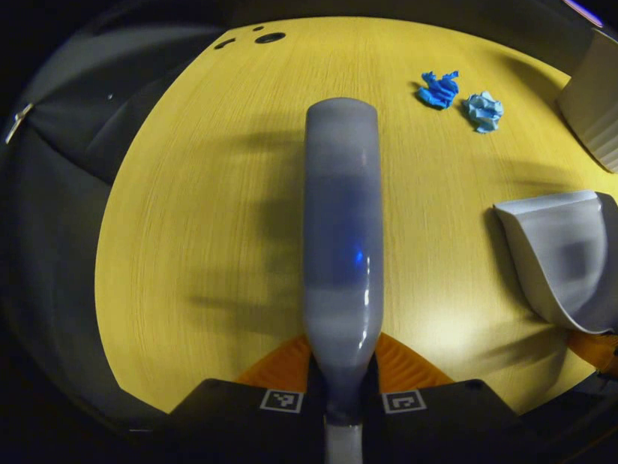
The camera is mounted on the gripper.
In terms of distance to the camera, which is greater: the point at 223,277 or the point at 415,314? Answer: The point at 223,277
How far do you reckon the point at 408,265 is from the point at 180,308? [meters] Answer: Approx. 0.195 m
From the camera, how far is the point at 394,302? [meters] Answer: Approx. 0.160 m
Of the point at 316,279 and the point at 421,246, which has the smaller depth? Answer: The point at 316,279
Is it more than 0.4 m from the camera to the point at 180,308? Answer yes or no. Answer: No
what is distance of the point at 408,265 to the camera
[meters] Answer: Approx. 0.165 m
